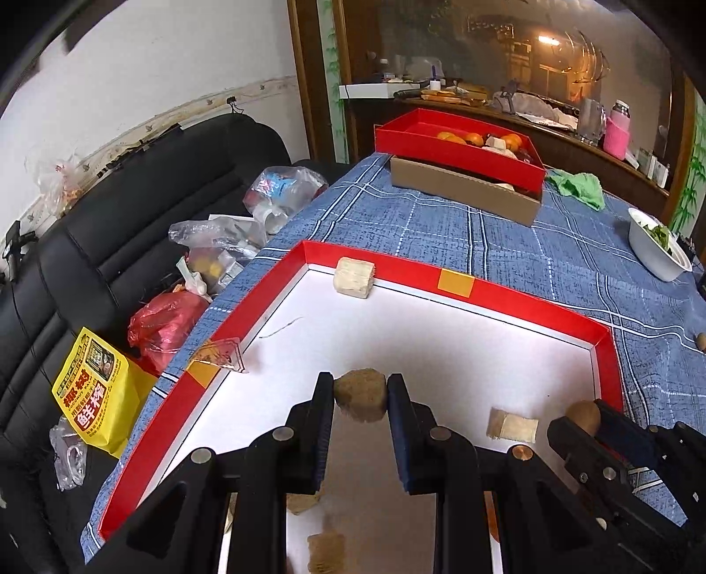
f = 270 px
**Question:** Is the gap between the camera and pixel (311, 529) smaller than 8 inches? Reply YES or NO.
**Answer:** YES.

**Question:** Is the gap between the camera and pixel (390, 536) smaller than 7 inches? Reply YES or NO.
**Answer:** YES.

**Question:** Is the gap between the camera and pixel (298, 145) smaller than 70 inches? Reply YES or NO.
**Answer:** YES.

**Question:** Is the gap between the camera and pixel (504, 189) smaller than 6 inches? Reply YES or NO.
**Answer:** NO.

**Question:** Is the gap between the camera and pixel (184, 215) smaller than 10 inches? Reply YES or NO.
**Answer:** NO.

